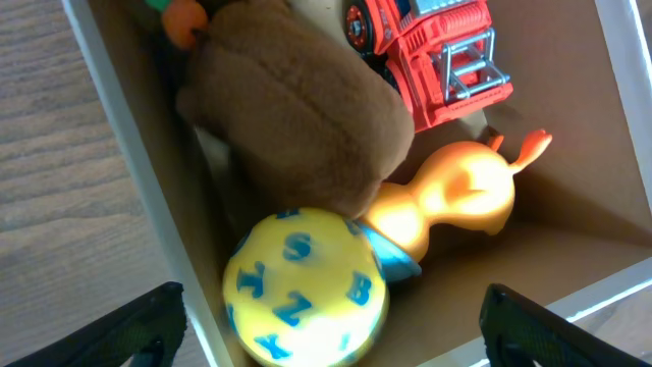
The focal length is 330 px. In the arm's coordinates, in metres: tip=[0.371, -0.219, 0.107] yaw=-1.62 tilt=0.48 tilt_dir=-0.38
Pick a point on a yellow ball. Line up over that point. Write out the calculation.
Yellow ball: at (307, 297)
Spot straight below the gripper: (315, 278)
Gap right in the image ≈ -0.003 m
Gap up in the image ≈ -0.006 m
Image right, in the arm's axes = (cos(yaw), sin(yaw)) = (cos(-1.62), sin(-1.62)) = (-0.049, -0.999)
Image up, in the arm's axes = (-sin(yaw), cos(yaw)) = (0.999, -0.049)
Move = gap right · image right + gap up · image up = -0.003 · (-0.049, -0.999) + (-0.006) · (0.999, -0.049) = (-0.006, 0.003) m
Goal = tip + move = (0.371, -0.219) + (-0.006, 0.003) = (0.365, -0.216) m
Distance to move = √((-0.006)² + 0.003²) = 0.007 m
Lined up to begin with (within 0.02 m)? 0.007 < 0.02, so yes
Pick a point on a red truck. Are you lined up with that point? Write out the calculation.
Red truck: at (433, 35)
Spot straight below the gripper: (315, 278)
Gap right in the image ≈ 0.056 m
Gap up in the image ≈ 0.102 m
Image right, in the arm's axes = (cos(yaw), sin(yaw)) = (cos(-1.62), sin(-1.62)) = (-0.049, -0.999)
Image up, in the arm's axes = (-sin(yaw), cos(yaw)) = (0.999, -0.049)
Move = gap right · image right + gap up · image up = 0.056 · (-0.049, -0.999) + 0.102 · (0.999, -0.049) = (0.099, -0.061) m
Goal = tip + move = (0.371, -0.219) + (0.099, -0.061) = (0.470, -0.280) m
Distance to move = √(0.099² + (-0.061)²) = 0.116 m
Lined up (within 0.02 m)? 0.116 ≥ 0.02, so no
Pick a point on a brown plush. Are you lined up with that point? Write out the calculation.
Brown plush: at (281, 93)
Spot straight below the gripper: (315, 278)
Gap right in the image ≈ -0.012 m
Gap up in the image ≈ 0.068 m
Image right, in the arm's axes = (cos(yaw), sin(yaw)) = (cos(-1.62), sin(-1.62)) = (-0.049, -0.999)
Image up, in the arm's axes = (-sin(yaw), cos(yaw)) = (0.999, -0.049)
Move = gap right · image right + gap up · image up = -0.012 · (-0.049, -0.999) + 0.068 · (0.999, -0.049) = (0.069, 0.009) m
Goal = tip + move = (0.371, -0.219) + (0.069, 0.009) = (0.440, -0.210) m
Distance to move = √(0.069² + 0.009²) = 0.070 m
Lined up (within 0.02 m)? 0.070 ≥ 0.02, so no
